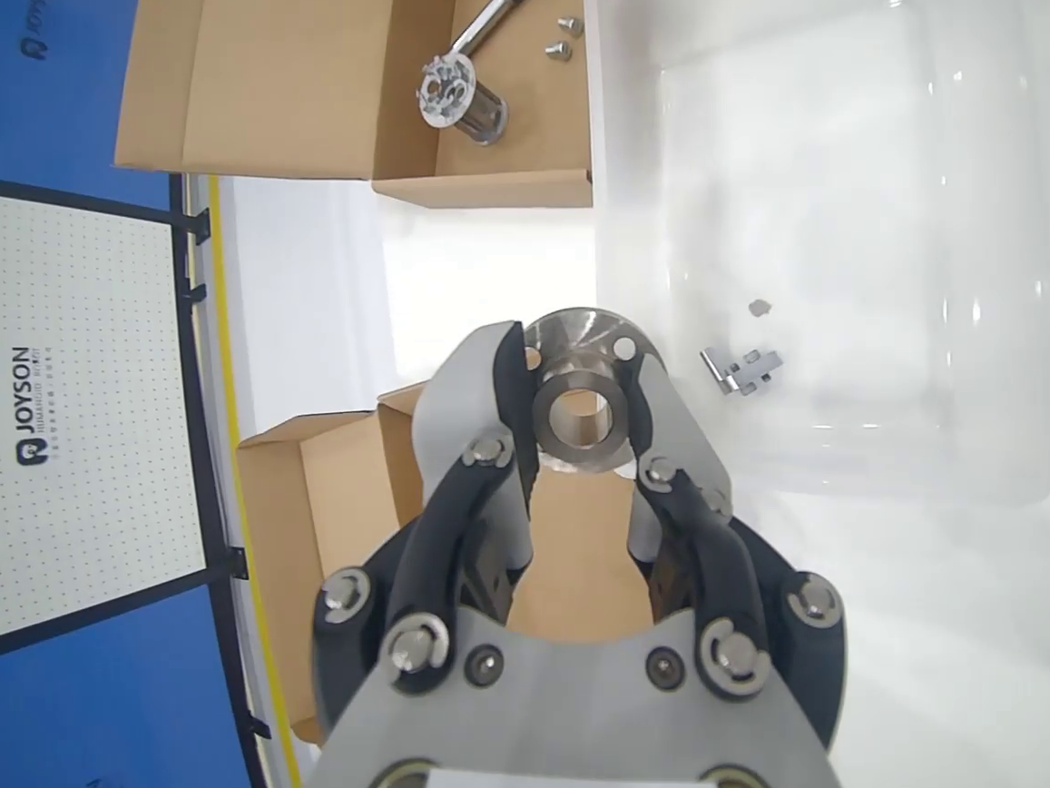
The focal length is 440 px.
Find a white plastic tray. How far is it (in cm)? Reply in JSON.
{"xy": [812, 77], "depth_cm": 26.0}
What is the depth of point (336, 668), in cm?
6.3
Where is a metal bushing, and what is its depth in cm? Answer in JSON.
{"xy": [579, 347], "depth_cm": 13.6}
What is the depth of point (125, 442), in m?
1.236
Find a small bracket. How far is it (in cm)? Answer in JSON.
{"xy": [752, 370], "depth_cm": 28.0}
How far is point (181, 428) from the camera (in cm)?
130.8
